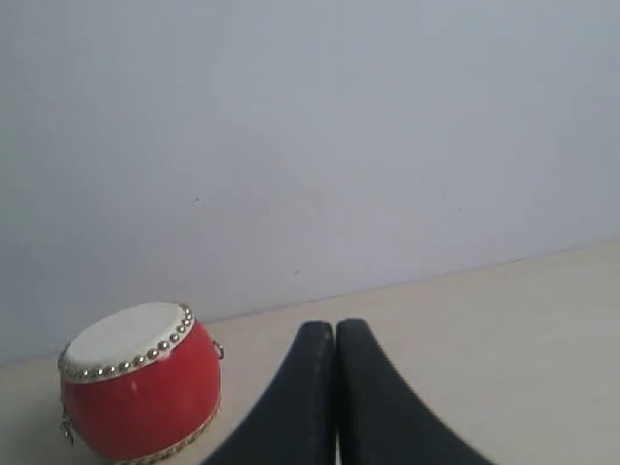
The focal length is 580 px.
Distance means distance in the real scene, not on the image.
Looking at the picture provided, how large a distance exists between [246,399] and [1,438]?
26.7cm

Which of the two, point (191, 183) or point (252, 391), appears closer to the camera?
point (252, 391)

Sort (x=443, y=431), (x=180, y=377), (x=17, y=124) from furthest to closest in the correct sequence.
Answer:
1. (x=17, y=124)
2. (x=180, y=377)
3. (x=443, y=431)

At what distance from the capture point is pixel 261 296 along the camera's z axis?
2.424ft

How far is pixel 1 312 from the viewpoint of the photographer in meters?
0.768

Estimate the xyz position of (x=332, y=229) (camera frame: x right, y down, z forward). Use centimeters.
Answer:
(2.8, -0.4, 69.5)

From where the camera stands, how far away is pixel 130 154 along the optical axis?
0.670 m

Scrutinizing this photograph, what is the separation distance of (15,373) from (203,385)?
0.363 meters

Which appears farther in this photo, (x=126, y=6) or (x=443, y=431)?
(x=126, y=6)

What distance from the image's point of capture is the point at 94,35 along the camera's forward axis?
0.618 meters

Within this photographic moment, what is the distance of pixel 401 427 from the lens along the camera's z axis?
0.258 ft

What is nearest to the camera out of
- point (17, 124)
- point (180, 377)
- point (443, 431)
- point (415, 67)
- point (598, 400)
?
point (443, 431)

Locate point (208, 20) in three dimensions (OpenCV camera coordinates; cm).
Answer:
(-10.7, -22.2, 60.3)

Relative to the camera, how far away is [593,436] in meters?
0.420

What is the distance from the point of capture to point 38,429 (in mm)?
623

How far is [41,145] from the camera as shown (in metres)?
0.672

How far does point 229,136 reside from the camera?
25.77 inches

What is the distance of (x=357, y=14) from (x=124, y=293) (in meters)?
0.442

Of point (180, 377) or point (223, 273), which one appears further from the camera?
point (223, 273)

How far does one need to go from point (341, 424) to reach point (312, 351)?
0.045 ft

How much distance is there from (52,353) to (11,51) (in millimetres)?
386

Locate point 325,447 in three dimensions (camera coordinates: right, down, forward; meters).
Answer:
(0.002, 0.029, 0.080)

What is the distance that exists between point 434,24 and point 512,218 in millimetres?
242
